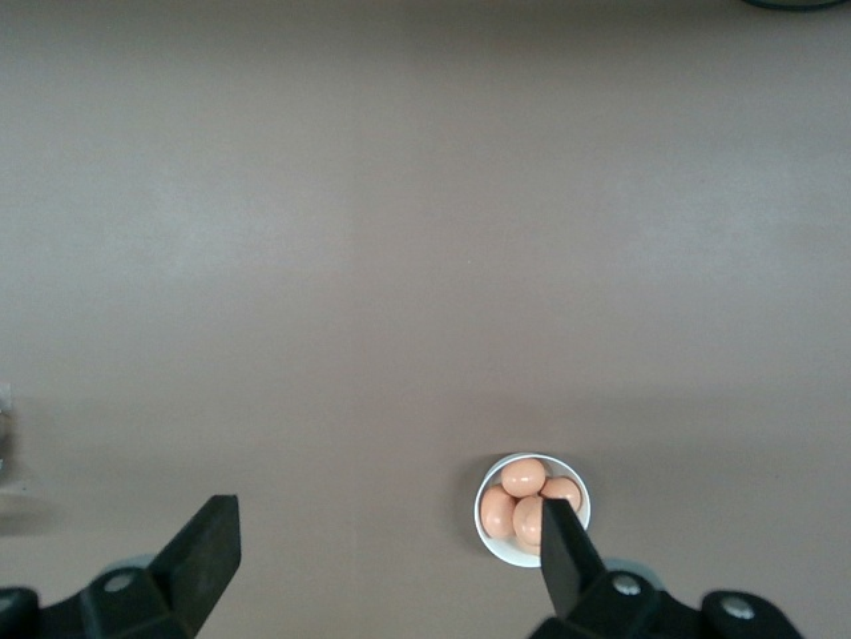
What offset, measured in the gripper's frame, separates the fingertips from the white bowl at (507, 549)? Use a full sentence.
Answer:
The end effector reaches the white bowl at (507, 549) with its fingertips after moving 3.7 inches right, 8.5 inches down and 13.5 inches forward.
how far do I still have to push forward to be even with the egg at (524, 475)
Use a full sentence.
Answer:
Looking down the gripper's axis, the fingertips are behind the egg at (524, 475) by 13.4 inches.
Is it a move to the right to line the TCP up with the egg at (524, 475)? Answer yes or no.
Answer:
Yes
